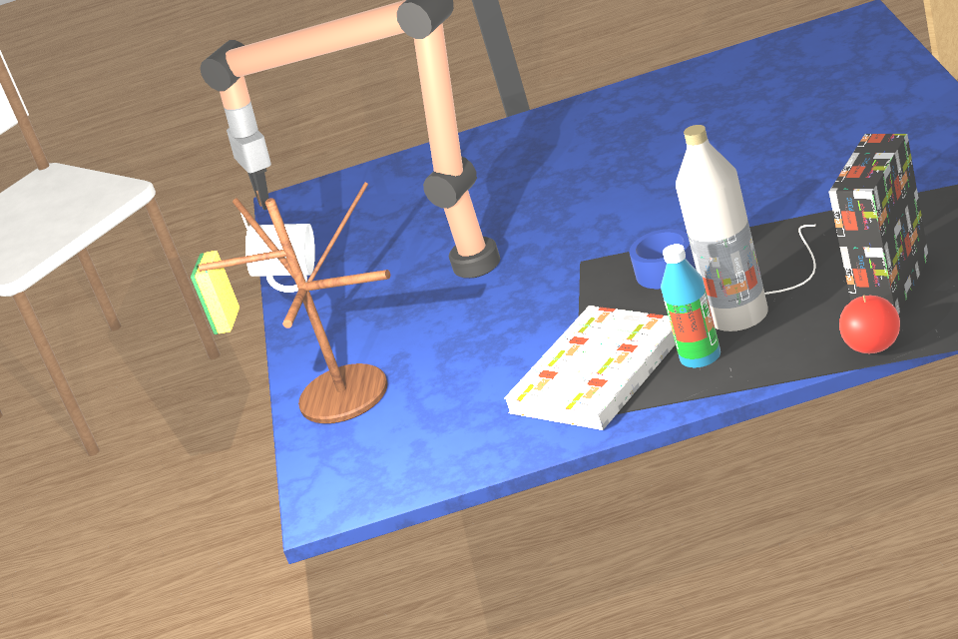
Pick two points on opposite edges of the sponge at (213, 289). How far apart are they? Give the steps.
True size ≈ 12.0 cm
Opposite edges: (199, 254), (230, 330)
Size in pixels = √((230 - 199)² + (330 - 254)²) = 82 px
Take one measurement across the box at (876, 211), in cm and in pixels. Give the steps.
True size ≈ 24.1 cm
Opposite edges: (863, 136), (892, 303)
Size in pixels = √((892 - 863)² + (303 - 136)²) = 169 px
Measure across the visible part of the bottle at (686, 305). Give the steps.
True size ≈ 6.0 cm
Opposite edges: (666, 310), (708, 300)
Size in pixels = √((708 - 666)² + (310 - 300)²) = 43 px
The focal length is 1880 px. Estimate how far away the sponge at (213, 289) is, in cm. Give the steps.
Depth = focal length × true size / size in pixels = 1880 × 12.0 / 82 = 275.1 cm
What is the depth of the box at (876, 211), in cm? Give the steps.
Depth = focal length × true size / size in pixels = 1880 × 24.1 / 169 = 268.1 cm
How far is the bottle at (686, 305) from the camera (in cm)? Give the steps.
Depth = focal length × true size / size in pixels = 1880 × 6.0 / 43 = 262.3 cm
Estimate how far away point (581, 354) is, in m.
2.734
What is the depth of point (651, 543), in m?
3.370
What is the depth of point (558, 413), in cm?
264.7
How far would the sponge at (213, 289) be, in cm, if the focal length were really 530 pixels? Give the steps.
Depth = focal length × true size / size in pixels = 530 × 12.0 / 82 = 77.6 cm
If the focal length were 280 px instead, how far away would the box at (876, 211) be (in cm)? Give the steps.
Depth = focal length × true size / size in pixels = 280 × 24.1 / 169 = 39.9 cm
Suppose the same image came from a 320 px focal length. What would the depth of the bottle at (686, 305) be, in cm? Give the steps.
Depth = focal length × true size / size in pixels = 320 × 6.0 / 43 = 44.7 cm
